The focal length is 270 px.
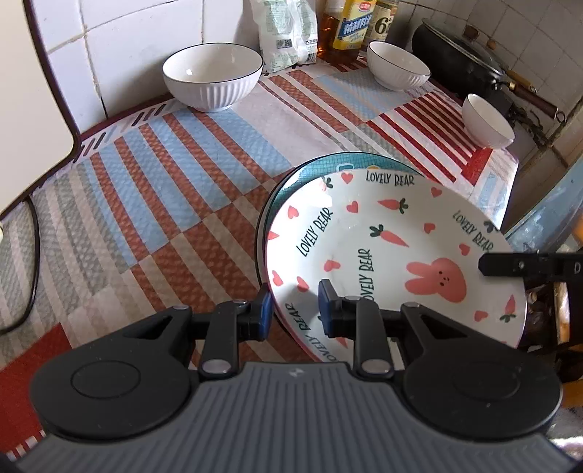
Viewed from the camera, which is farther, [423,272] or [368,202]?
[368,202]

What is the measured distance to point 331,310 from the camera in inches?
4.31

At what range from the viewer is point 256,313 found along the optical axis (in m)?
0.103

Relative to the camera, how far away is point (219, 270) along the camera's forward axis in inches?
8.41

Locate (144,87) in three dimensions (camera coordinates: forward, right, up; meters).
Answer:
(0.285, -0.197, 0.180)

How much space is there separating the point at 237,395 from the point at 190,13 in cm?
37.6

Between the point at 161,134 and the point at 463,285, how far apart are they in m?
0.334

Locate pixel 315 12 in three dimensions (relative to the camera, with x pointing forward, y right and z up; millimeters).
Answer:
(359, 37, 364)

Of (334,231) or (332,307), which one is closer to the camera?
(332,307)

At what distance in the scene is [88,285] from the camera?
18.1 cm

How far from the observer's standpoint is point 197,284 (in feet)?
0.672

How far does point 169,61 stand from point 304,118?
18.6 cm

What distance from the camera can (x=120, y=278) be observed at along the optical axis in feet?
0.628

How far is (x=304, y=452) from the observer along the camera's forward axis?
1.43 inches

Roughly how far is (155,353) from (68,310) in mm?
190

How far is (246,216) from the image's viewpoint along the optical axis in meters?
0.242

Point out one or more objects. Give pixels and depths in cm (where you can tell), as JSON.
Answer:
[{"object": "teal plate", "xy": [291, 181], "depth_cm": 20.1}, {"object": "black wok", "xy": [463, 58], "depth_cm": 42.7}, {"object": "striped patchwork cloth", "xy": [164, 189], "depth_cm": 23.8}, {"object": "cable", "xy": [37, 254]}, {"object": "plastic bag", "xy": [287, 32], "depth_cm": 32.3}]
